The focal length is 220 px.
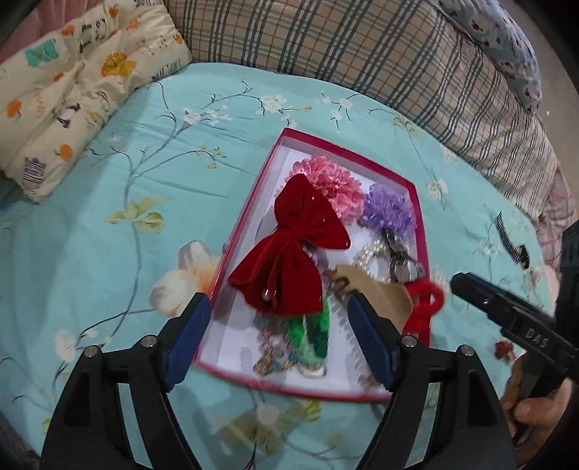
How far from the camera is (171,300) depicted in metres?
0.167

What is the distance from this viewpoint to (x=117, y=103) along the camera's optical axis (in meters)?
0.264

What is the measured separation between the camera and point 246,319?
0.581 feet

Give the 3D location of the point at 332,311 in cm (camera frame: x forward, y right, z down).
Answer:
(19.6, 5.0, 6.9)

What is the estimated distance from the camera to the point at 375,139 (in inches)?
13.02

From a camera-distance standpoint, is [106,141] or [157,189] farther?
[106,141]

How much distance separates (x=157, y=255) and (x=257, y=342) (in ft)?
0.391

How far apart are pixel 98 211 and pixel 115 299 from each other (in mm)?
108

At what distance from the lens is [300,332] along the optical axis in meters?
0.162

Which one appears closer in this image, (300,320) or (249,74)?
(300,320)

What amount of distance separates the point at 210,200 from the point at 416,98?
455mm

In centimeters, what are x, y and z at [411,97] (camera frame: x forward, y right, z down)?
(33.8, 27.8, -29.3)

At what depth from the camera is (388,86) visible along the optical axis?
34.0cm

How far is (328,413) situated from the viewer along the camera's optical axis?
14.0cm

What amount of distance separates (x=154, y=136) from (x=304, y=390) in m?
0.350

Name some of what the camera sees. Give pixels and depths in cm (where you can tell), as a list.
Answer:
- black comb (508,244)
- purple scrunchie (389,210): 24.9 cm
- red velvet bow (290,250): 17.0 cm
- pink scrunchie (333,184): 23.0 cm
- red-rimmed box (258,203)
- green scrunchie (311,333): 17.4 cm

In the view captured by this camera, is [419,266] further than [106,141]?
No

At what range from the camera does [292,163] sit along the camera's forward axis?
0.921 ft
